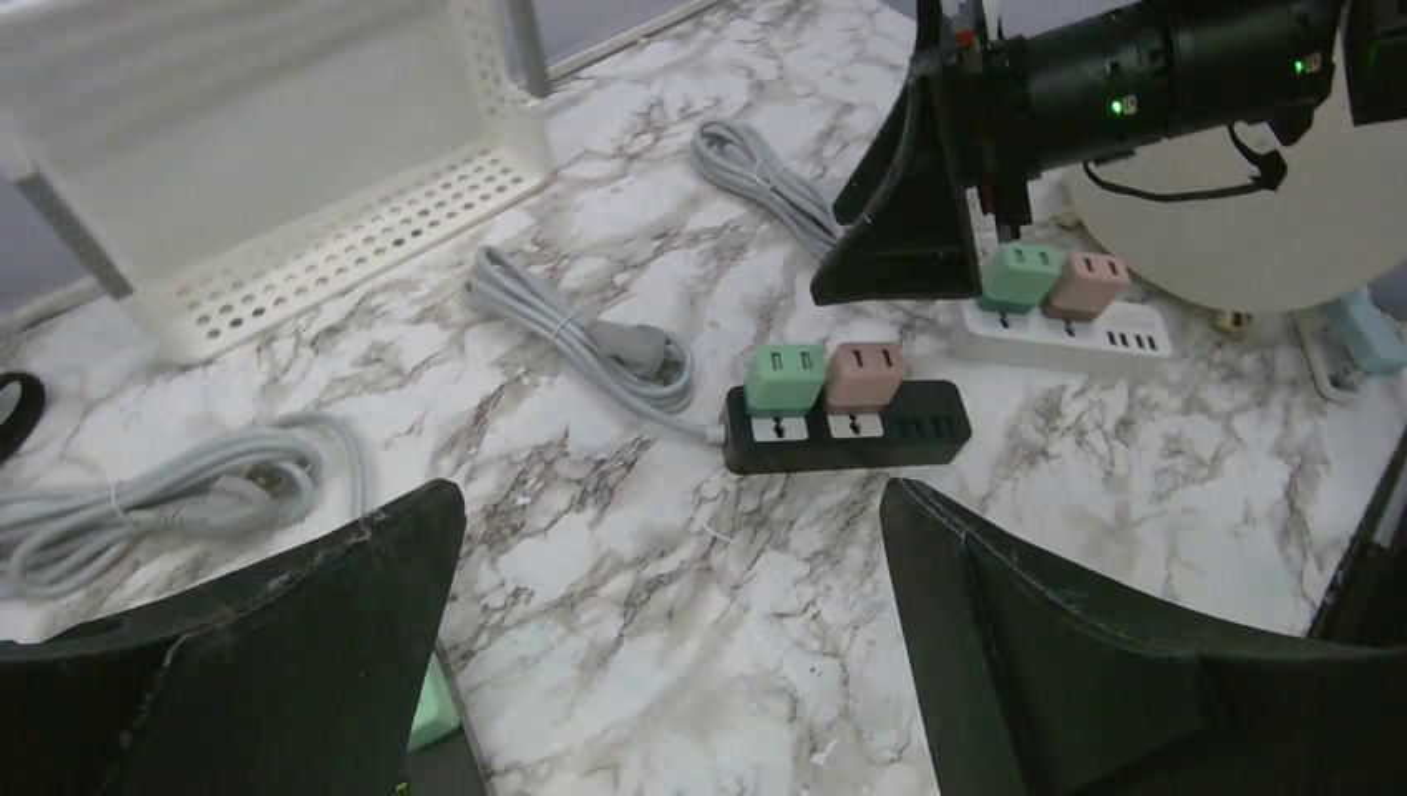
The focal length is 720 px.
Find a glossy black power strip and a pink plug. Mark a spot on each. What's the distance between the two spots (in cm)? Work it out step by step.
Glossy black power strip: pixel (921, 435), depth ~ 45.8 cm
Pink plug: pixel (1092, 282), depth ~ 48.9 cm
Difference across the image ~ 16.4 cm
Depth difference = 48.9 - 45.8 = 3.1 cm
Distance = sqrt(difference across the image**2 + depth difference**2) = sqrt(16.4**2 + 3.1**2) = 16.7 cm
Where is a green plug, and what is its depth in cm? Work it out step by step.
Location: (783, 382)
Edge pixels: (745, 380), (823, 380)
Size in the image = 823 - 745 = 78 px
Real size ~ 4.5 cm
Depth = focal length * real size / size in the image = 720 * 4.5 / 78 = 41.5 cm
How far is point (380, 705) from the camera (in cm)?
10.9
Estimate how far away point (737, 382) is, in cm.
49.9
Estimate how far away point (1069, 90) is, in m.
0.282
